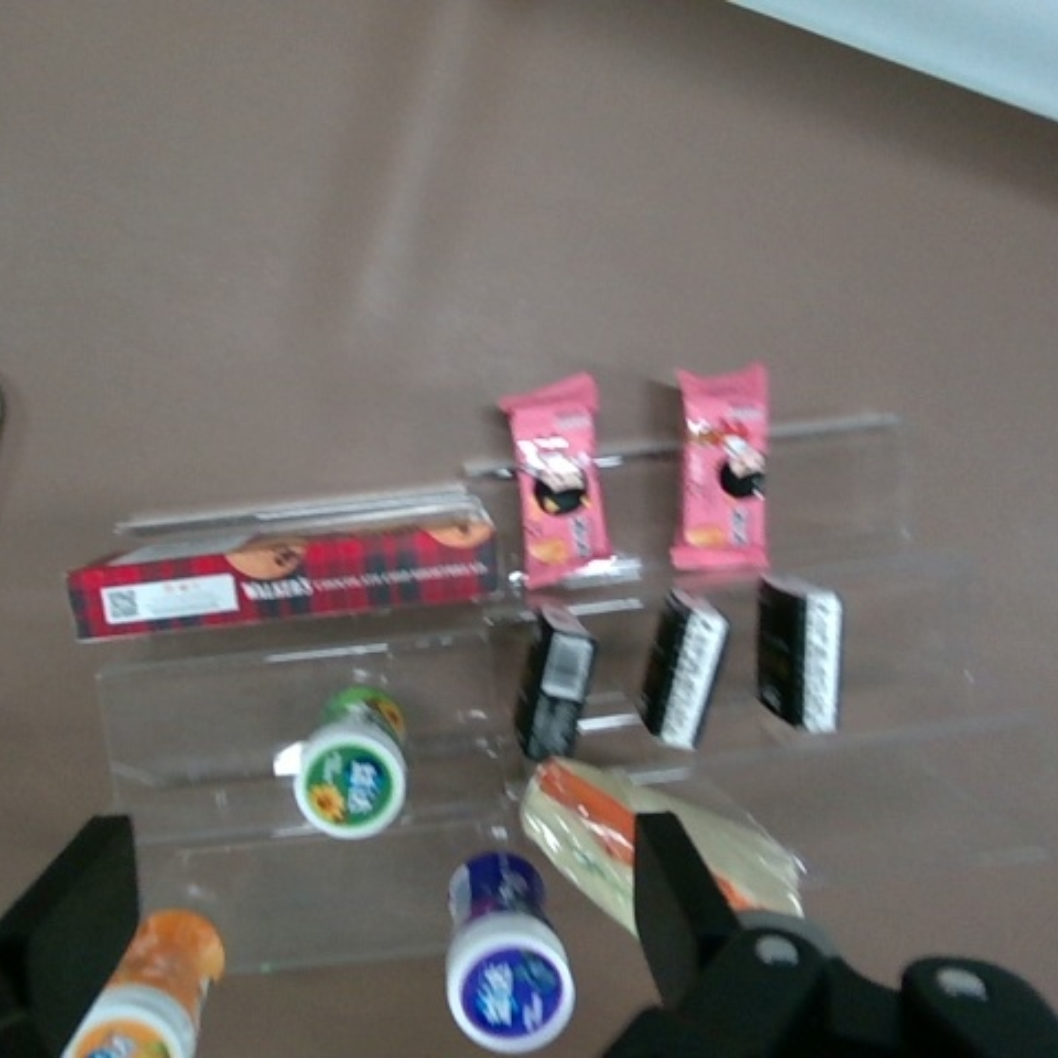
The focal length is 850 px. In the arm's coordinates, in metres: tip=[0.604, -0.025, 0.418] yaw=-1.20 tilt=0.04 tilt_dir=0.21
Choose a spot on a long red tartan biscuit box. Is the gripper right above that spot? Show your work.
Long red tartan biscuit box: at (285, 583)
Going straight down, the gripper lands at: (428, 577)
Gap right in the picture: about -0.078 m
Gap up in the picture: about -0.002 m
Picture right, in the arm's axes = (cos(yaw), sin(yaw)) = (cos(-1.20), sin(-1.20)) = (0.362, -0.932)
Picture up, in the arm's axes = (-sin(yaw), cos(yaw)) = (0.932, 0.362)
Move = gap right * picture right + gap up * picture up = -0.078 * (0.362, -0.932) + (-0.002) * (0.932, 0.362) = (-0.030, 0.072) m
Target = tip + move = (0.604, -0.025) + (-0.030, 0.072) = (0.574, 0.047) m
Distance to move = sqrt((-0.030)^2 + 0.072^2) = 0.078 m
Lined up (within 0.02 m)? 0.078 >= 0.02, so no
